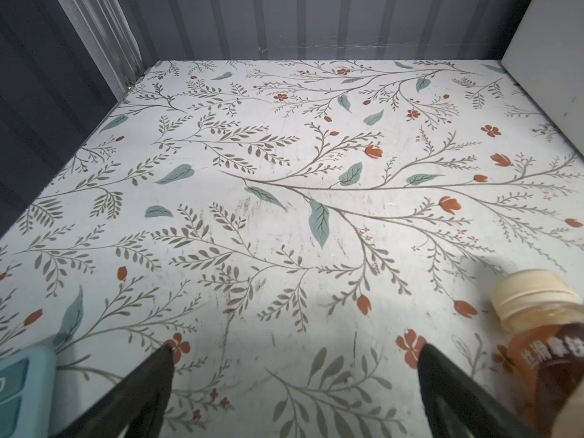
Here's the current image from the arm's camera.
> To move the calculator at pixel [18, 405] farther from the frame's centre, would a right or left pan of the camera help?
right
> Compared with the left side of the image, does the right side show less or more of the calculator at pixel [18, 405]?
less
